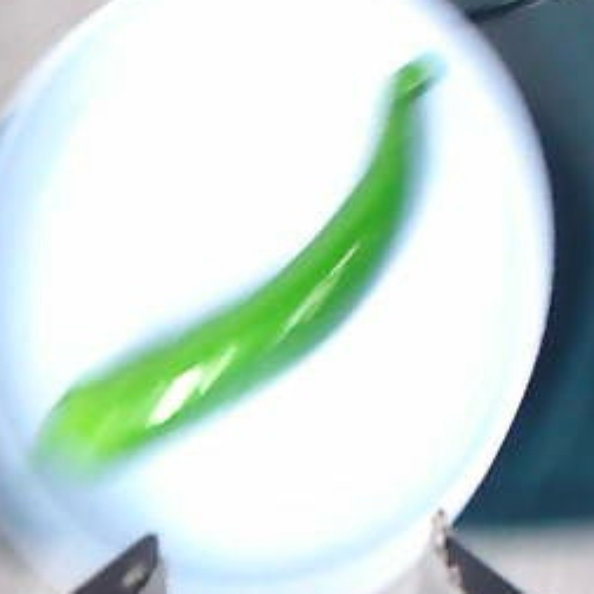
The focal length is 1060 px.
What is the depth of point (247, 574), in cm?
31.1
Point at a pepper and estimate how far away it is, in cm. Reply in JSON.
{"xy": [217, 360], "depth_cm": 30.1}
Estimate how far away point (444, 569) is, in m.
0.12
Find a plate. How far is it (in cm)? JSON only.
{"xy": [191, 132], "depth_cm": 33.9}
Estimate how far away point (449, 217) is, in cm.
29.4
